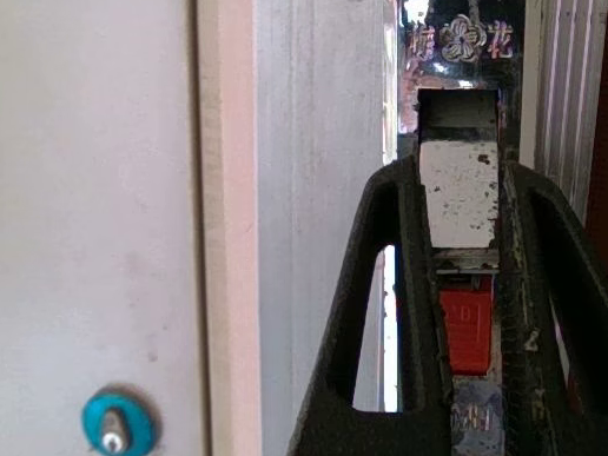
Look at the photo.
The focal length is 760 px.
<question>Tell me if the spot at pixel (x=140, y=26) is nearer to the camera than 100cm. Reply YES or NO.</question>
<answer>YES</answer>
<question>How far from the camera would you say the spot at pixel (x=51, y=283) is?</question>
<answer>about 46.9cm</answer>
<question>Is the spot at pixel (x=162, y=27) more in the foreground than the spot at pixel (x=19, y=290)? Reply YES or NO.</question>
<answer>YES</answer>
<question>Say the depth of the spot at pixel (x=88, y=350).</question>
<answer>about 47.6cm</answer>
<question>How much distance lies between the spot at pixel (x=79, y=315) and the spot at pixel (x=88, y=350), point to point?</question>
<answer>about 2.3cm</answer>
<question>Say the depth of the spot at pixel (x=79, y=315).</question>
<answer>about 47.0cm</answer>
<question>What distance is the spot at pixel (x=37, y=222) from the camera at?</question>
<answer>about 45.9cm</answer>
